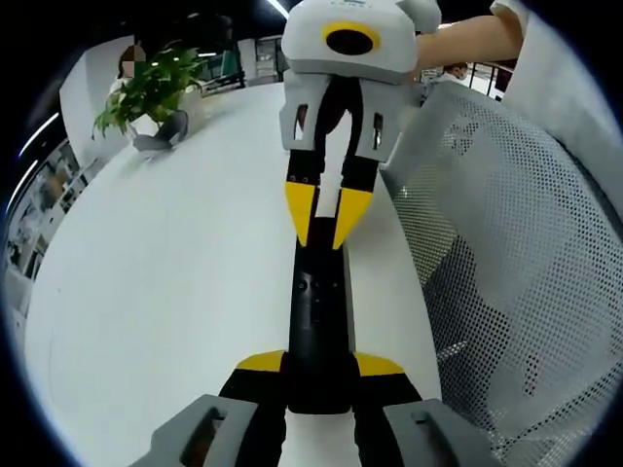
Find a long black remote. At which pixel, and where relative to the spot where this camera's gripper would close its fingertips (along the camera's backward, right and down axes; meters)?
[319, 311], offset (-0.002, 0.001, -0.013)

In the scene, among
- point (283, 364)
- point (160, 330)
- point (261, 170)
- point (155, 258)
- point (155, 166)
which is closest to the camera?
point (283, 364)

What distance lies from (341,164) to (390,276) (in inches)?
6.78

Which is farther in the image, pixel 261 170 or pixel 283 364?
pixel 261 170

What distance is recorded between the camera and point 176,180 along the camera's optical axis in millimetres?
260

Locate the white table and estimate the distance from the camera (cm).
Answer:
[165, 292], 14.6 cm

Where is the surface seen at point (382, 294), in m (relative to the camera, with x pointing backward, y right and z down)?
(-0.149, 0.045, 0.032)

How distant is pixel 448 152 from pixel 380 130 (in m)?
0.113

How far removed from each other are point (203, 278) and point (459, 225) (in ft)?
0.787

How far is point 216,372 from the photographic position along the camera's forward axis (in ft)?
0.366

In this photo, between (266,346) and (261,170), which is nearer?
(266,346)

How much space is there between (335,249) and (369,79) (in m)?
0.125

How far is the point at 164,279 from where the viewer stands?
0.154 metres

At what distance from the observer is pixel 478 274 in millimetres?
144

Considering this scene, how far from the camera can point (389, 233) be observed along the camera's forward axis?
0.185 metres

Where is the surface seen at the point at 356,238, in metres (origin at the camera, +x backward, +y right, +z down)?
(-0.181, 0.030, -0.011)

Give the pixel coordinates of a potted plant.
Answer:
[151,88]

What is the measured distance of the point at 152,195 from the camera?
0.243 meters

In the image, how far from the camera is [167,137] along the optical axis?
371 millimetres

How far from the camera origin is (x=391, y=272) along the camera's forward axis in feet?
0.525
